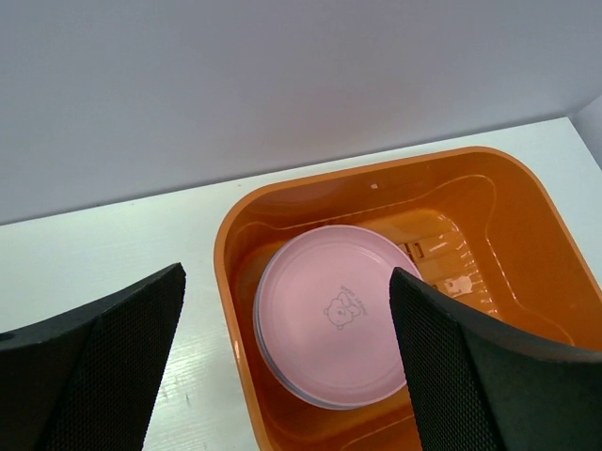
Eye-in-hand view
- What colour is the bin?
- Orange-brown
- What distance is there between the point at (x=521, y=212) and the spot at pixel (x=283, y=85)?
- 323 mm.
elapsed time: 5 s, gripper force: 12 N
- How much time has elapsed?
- 5 s
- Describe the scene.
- An open orange-brown plastic bin sits on a white surface against a plain grey backdrop. Inside it lies a pale pink disc-like item with a small cartoon animal drawn in the middle. Two dark gripper fingers reach in from the bottom of the view.
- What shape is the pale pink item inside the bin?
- Round
